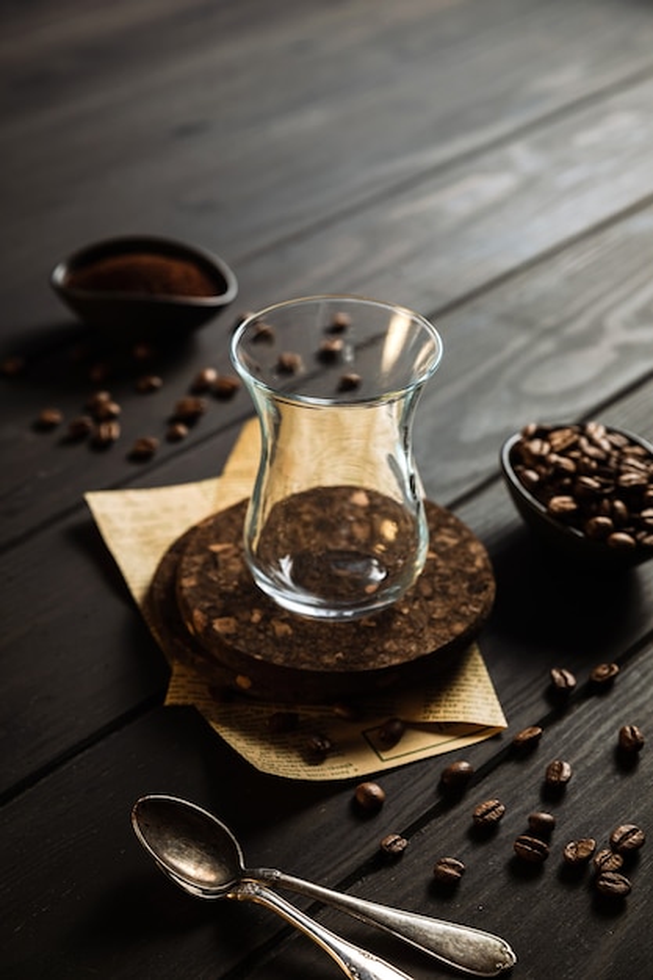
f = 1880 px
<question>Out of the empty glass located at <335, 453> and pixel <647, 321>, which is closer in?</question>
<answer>The empty glass located at <335, 453></answer>
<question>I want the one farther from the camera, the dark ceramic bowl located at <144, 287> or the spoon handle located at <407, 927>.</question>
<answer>The dark ceramic bowl</answer>
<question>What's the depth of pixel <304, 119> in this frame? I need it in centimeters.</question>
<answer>Approximately 89.9 cm</answer>
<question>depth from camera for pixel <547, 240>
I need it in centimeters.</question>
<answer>Approximately 77.9 cm</answer>
